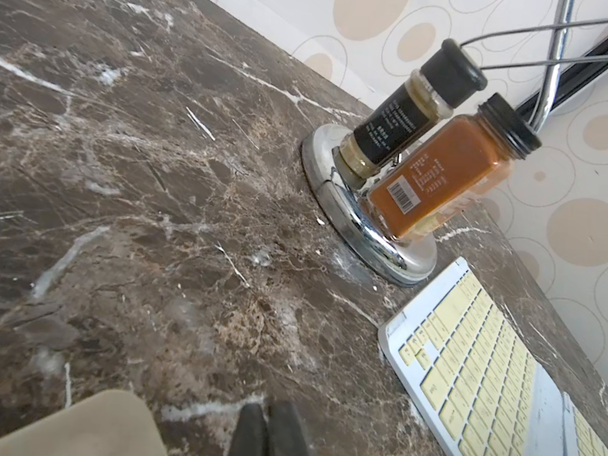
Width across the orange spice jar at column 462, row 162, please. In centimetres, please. 4.6
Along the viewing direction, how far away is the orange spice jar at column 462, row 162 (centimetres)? 26.6
